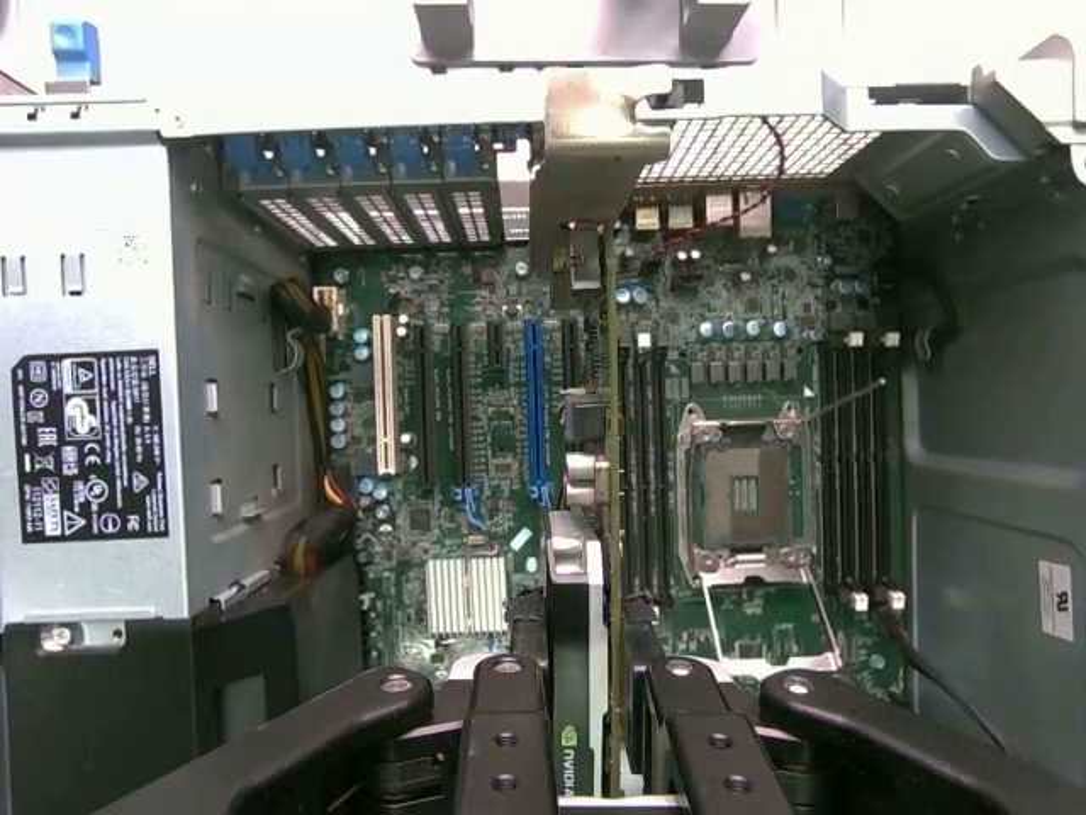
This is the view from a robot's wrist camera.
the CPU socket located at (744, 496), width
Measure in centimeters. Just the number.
7.7
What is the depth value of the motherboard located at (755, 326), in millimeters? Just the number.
369
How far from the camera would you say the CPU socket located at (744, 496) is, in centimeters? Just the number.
37.3
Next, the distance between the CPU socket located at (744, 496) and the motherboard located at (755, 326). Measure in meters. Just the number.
0.095
